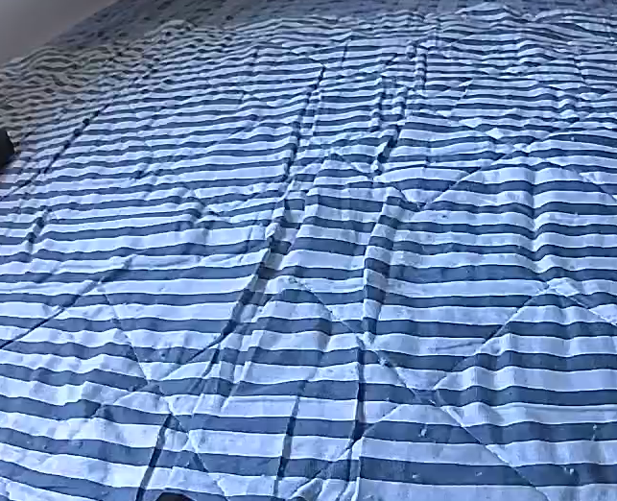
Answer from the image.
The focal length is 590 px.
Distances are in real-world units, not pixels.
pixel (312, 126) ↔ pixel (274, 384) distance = 10.6in
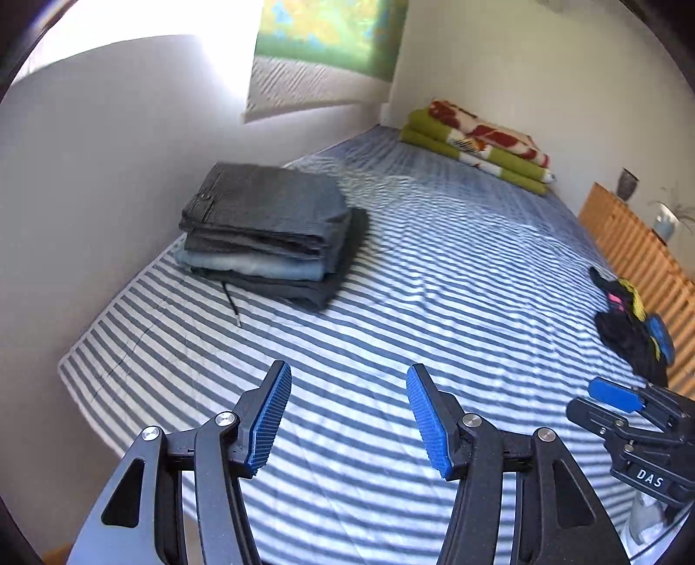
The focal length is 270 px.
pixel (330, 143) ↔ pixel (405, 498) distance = 51.0in
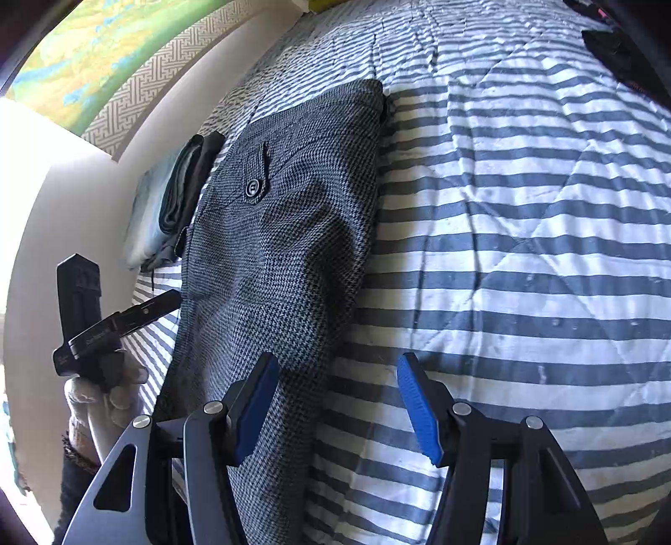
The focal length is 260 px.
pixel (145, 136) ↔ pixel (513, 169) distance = 33.3in
